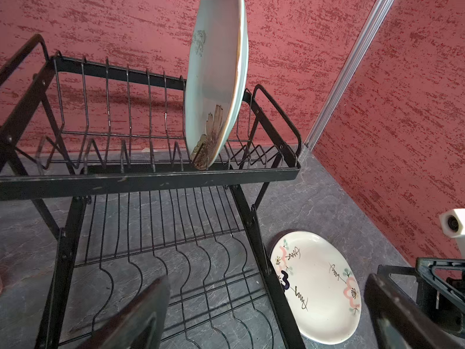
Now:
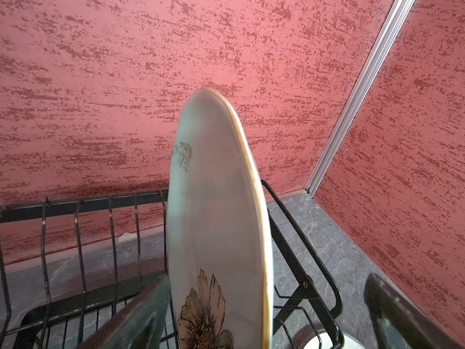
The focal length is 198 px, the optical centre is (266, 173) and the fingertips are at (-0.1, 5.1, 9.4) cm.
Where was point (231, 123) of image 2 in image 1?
out of view
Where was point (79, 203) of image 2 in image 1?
[127, 71]
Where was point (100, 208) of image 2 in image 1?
[142, 82]
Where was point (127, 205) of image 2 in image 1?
[160, 85]
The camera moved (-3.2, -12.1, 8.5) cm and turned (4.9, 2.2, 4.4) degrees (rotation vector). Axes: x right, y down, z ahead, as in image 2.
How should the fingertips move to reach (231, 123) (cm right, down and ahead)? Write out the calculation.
Match in image 1: out of view, so can't triangulate
Estimated depth ~ 8.5 cm
Right of the camera = (x - centre x) * depth / focal length = (231 - 266) * 8.5 / 198 = -1.5 cm
Down from the camera = (y - centre y) * depth / focal length = (123 - 173) * 8.5 / 198 = -2.1 cm
Offset = (right, down, depth) - fingertips = (-1.5, -2.1, 8.5) - (-0.1, 5.1, 9.4) = (-1.4, -7.2, -0.9) cm
Would closing now pinch that exact spot? no
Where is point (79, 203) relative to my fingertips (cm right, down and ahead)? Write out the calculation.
Match in image 1: (127, 71)
Lens distortion: small, but non-square pixels can throw off triangulation
Estimated depth ~ 19.1 cm
Right of the camera ~ -18.2 cm
Down from the camera ~ 2.7 cm
Offset = (right, down, depth) - fingertips = (-18.2, 2.7, 19.1) - (-0.1, 5.1, 9.4) = (-18.1, -2.4, 9.7) cm
Would closing now pinch that exact spot? no
